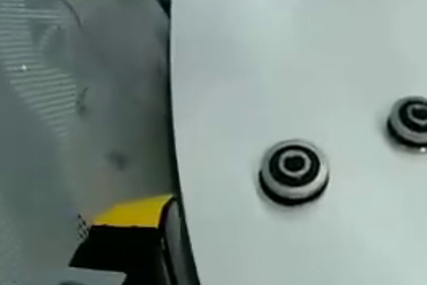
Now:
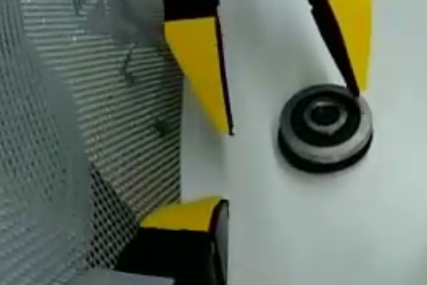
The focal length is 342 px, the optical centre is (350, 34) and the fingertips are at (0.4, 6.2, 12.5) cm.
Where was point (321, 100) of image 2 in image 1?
[291, 152]
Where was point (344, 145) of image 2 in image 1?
[309, 185]
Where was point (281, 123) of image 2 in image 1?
[261, 169]
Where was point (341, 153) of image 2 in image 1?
[307, 191]
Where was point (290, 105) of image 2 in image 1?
[268, 154]
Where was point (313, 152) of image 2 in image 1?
[286, 190]
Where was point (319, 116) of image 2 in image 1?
[290, 164]
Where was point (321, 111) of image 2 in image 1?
[291, 160]
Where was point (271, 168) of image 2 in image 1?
[253, 202]
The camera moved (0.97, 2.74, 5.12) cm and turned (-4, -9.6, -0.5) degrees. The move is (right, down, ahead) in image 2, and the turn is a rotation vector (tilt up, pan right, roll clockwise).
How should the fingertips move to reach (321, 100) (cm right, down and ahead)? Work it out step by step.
Same point in image 1: (291, 152)
Lens distortion: too large to triangulate
Estimated depth: about 15.6 cm
Right of the camera = (x - centre x) * depth / focal length = (321 - 350) * 15.6 / 342 = -1.3 cm
Down from the camera = (y - centre y) * depth / focal length = (100 - 34) * 15.6 / 342 = 3.0 cm
From the fingertips = (right, down, depth) - fingertips = (-1.3, 3.0, 15.6) - (0.4, 6.2, 12.5) = (-1.7, -3.2, 3.1) cm
Is that point where the fingertips would close? no
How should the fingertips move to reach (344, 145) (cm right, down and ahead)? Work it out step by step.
Same point in image 1: (309, 185)
Lens distortion: too large to triangulate
Estimated depth: about 13.9 cm
Right of the camera: about -0.3 cm
Down from the camera: about 4.7 cm
From the fingertips = (right, down, depth) - fingertips = (-0.3, 4.7, 13.9) - (0.4, 6.2, 12.5) = (-0.7, -1.5, 1.4) cm
Is that point where the fingertips would close? maybe
